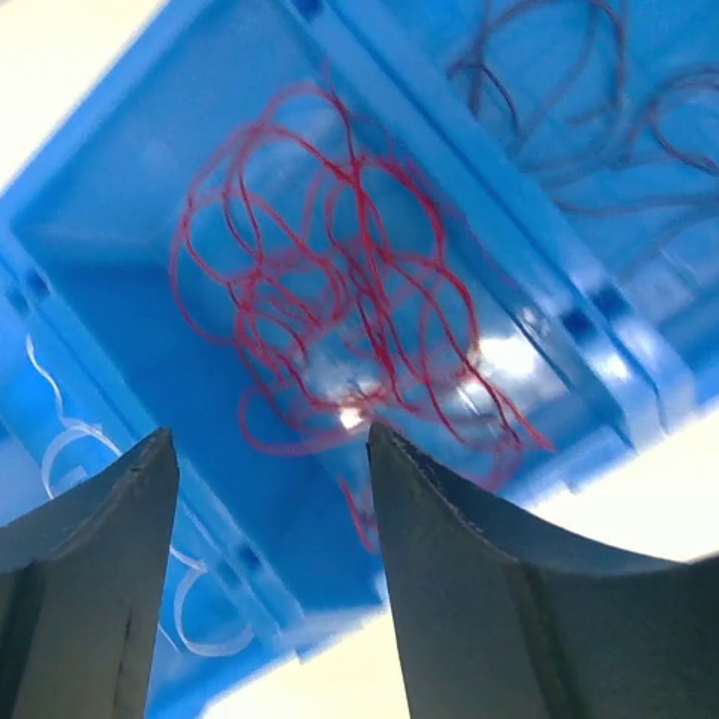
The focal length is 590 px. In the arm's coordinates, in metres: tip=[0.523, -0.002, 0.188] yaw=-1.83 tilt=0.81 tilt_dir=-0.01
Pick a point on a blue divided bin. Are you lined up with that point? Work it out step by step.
Blue divided bin: pixel (650, 232)
Where the gripper would land if lowered straight down: (357, 367)
Error right in the image ≈ 0.134 m
Error up in the image ≈ 0.065 m
Image right, in the arm's axes = (cos(yaw), sin(yaw)) = (cos(-1.83), sin(-1.83)) = (-0.256, -0.967)
Image up, in the arm's axes = (-sin(yaw), cos(yaw)) = (0.967, -0.256)
Move = error right · image right + error up · image up = 0.134 · (-0.256, -0.967) + 0.065 · (0.967, -0.256) = (0.029, -0.146) m
Target = tip + move = (0.523, -0.002) + (0.029, -0.146) = (0.552, -0.148) m
Distance to move = √(0.029² + (-0.146)²) = 0.149 m
Lined up (within 0.02 m)? 0.149 ≥ 0.02, so no
